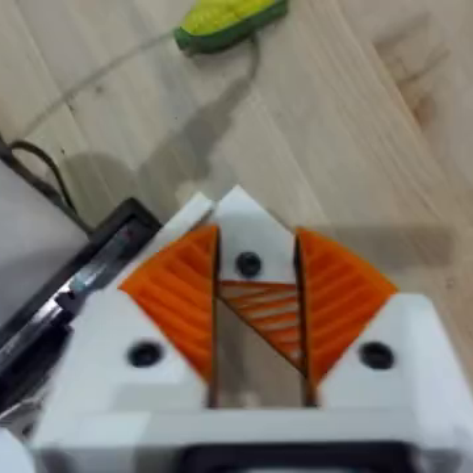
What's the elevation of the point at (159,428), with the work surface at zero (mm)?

290

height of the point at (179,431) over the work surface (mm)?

290

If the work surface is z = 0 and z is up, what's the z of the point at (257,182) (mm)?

0

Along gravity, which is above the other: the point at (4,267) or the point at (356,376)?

point at (356,376)

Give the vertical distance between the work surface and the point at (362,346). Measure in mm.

267

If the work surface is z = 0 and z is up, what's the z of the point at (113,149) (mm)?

0

